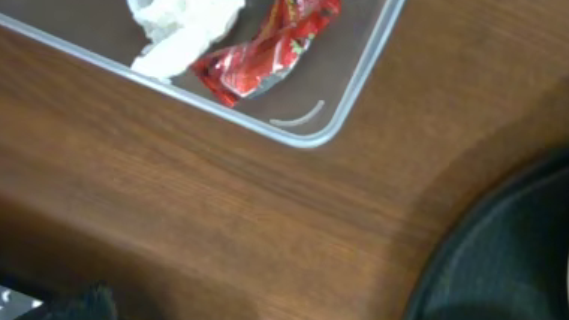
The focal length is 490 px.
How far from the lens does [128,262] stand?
1.083 feet

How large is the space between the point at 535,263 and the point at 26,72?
0.363 m

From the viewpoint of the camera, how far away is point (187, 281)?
32.5cm

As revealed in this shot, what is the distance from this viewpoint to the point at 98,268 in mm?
332

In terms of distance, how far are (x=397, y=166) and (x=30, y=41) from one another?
26.5 centimetres

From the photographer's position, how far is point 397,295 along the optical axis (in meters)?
0.312

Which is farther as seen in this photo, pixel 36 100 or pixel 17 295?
pixel 36 100

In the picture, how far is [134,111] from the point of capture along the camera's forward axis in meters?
0.342

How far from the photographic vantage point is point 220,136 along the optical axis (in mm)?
334

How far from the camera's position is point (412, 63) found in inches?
12.97

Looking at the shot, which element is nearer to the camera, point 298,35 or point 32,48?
point 298,35

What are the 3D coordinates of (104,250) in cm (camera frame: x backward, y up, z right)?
(-33.2, -5.7, -11.3)

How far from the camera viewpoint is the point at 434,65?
32.8cm

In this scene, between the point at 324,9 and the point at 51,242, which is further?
the point at 51,242

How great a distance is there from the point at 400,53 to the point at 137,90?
0.598 ft

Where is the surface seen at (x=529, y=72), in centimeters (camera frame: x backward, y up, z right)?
(-32.1, 6.2, 17.3)

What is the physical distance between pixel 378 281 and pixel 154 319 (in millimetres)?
142

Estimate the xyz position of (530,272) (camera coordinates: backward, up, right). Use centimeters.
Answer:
(-30.0, -7.4, 16.0)

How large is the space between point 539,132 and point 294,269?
0.192 m

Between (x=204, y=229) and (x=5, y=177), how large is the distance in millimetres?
134

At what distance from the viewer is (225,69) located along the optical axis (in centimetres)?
30.5
